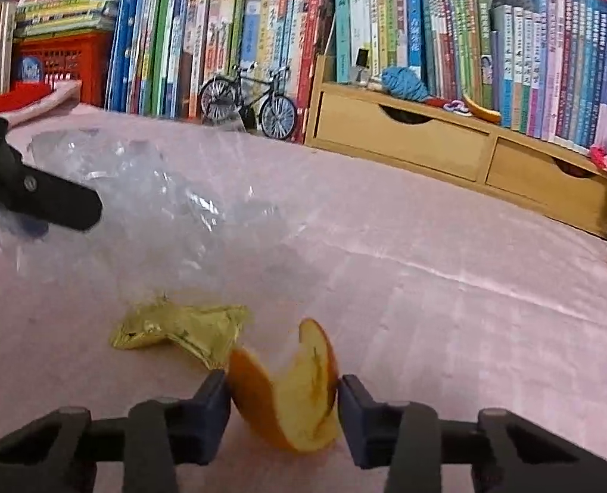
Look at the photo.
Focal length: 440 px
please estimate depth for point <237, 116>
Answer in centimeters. Roughly 65.9 centimeters
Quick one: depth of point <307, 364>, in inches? Roughly 5.3 inches
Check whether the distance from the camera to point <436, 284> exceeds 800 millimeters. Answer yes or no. No
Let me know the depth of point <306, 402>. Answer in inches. Roughly 5.0 inches
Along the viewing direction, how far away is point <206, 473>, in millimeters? Roughly 154 millimeters
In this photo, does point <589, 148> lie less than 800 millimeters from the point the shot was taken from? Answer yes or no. Yes
